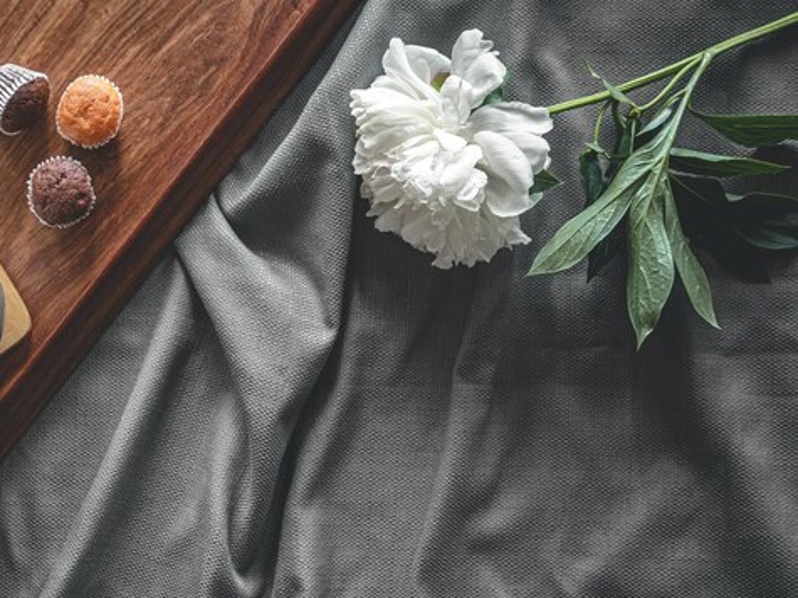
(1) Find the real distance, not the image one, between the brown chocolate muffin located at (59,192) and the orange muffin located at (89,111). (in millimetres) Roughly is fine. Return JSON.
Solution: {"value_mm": 44}
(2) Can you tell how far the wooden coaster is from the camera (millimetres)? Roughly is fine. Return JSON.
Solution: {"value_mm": 814}
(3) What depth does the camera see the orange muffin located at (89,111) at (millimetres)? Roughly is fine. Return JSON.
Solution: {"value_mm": 800}
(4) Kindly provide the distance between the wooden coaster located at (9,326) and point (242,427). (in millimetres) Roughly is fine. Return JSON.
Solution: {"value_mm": 137}
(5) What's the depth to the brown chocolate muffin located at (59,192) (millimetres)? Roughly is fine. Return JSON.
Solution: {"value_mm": 801}
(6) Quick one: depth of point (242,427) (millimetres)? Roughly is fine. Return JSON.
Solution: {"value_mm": 848}
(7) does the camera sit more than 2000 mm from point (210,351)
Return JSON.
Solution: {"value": false}
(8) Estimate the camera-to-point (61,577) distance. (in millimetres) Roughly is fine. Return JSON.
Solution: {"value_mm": 838}
